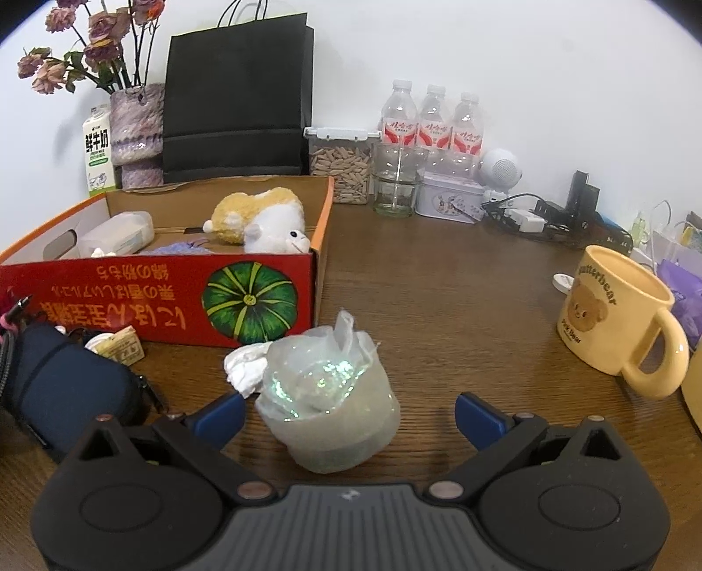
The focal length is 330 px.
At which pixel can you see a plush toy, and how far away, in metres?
(259,220), 0.294 metres

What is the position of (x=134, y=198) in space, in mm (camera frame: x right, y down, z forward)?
(-299, -163, 352)

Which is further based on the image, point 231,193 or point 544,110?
point 544,110

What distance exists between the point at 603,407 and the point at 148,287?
0.32 metres

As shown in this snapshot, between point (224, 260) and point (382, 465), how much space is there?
13.6 cm

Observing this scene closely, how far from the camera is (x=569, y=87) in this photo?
435mm

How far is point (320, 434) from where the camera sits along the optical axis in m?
0.12

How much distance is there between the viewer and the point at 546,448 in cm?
7.6

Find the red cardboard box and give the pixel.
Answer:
(110,303)

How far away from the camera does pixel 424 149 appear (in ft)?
1.63

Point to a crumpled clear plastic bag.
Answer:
(327, 395)

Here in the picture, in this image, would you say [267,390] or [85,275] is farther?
[85,275]

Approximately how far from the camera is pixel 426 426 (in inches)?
6.72

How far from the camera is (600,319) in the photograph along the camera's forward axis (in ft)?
0.65

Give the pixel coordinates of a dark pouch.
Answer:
(66, 387)

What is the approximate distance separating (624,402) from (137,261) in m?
0.36

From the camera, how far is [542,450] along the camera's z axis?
76 mm

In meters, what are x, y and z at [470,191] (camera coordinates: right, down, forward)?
(0.188, -0.200, 0.470)

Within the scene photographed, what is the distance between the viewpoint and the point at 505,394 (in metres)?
0.19

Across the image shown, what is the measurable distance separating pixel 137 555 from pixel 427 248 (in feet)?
1.27

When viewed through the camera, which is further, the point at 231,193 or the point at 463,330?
the point at 231,193

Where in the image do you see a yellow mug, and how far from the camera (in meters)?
(614,316), 0.188 meters
